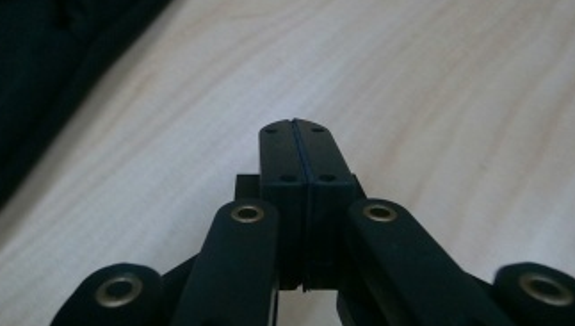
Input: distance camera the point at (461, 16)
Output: roughly 0.183 m
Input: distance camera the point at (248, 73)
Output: roughly 0.165 m
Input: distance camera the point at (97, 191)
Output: roughly 0.142 m
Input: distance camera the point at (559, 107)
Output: roughly 0.164 m
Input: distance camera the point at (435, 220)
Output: roughly 0.142 m
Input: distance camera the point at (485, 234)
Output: roughly 0.141 m
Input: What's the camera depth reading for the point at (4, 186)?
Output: roughly 0.134 m
